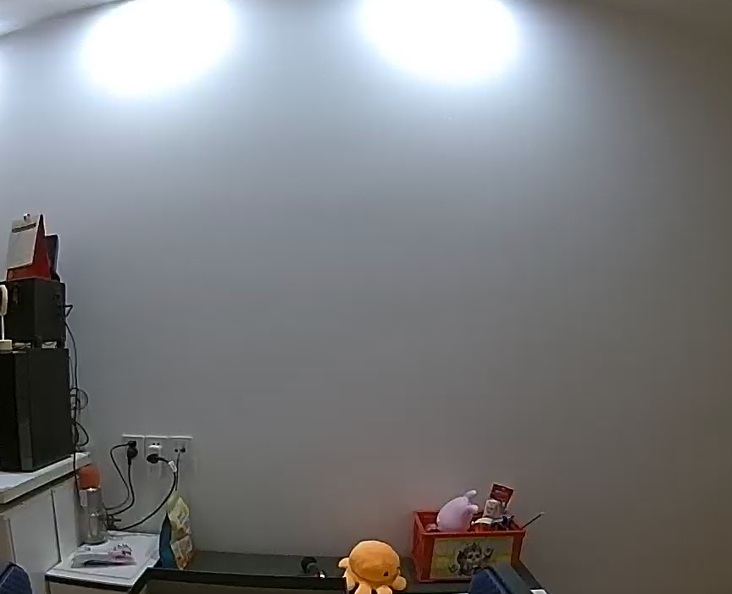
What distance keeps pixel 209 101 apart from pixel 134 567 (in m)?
1.566

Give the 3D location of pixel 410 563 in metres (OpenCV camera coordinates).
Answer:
(0.168, 0.809, 1.475)

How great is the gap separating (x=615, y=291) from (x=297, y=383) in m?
1.170

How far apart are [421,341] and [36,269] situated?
1217 mm

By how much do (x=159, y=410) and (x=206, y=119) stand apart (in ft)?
3.361

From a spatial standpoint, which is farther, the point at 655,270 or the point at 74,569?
the point at 655,270

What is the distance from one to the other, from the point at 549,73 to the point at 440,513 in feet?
5.428

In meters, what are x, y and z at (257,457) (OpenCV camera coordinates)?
(-0.339, 0.504, 1.564)

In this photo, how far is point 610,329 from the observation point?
1714 millimetres

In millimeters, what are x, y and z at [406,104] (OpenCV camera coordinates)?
(167, -684, 1765)

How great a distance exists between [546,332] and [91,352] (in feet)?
5.029

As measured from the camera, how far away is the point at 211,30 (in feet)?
5.801

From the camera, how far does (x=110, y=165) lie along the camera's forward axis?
5.471 feet

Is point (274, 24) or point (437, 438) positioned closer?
point (437, 438)

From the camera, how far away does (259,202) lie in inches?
66.01

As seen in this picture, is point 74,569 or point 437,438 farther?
point 437,438

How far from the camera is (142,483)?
151.2 cm

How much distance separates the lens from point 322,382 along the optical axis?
63.43 inches

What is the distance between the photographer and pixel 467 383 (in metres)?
1.647

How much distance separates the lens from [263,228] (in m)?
1.664

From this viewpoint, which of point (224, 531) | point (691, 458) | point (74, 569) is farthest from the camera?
point (691, 458)

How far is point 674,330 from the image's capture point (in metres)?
1.740

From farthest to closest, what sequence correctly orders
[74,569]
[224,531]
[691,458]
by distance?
1. [691,458]
2. [224,531]
3. [74,569]
